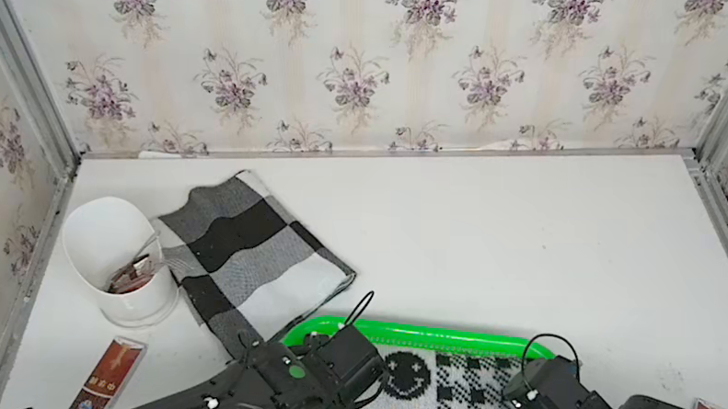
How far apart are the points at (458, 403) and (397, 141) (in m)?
0.56
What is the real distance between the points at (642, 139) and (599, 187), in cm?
15.8
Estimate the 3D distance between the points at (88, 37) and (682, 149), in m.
1.08
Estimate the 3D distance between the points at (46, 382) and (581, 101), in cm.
97.8
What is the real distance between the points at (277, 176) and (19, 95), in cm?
44.5
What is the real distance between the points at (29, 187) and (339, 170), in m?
0.53
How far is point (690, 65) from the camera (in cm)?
114.6
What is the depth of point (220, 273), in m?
1.03
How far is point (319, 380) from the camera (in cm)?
61.3
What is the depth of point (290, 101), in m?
1.19
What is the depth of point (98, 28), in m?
1.07
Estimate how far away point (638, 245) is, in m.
1.11
